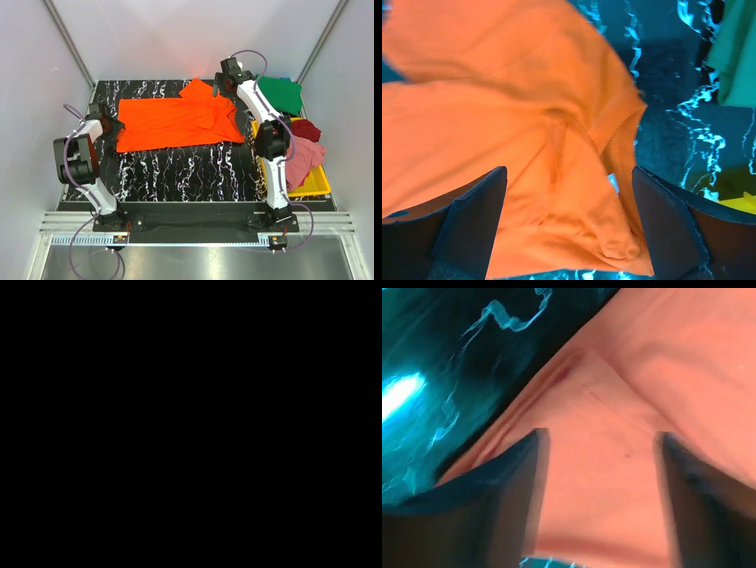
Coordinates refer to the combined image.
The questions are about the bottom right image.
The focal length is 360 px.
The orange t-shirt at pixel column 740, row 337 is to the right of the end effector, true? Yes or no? yes
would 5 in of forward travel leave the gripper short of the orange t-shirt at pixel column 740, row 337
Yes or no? no
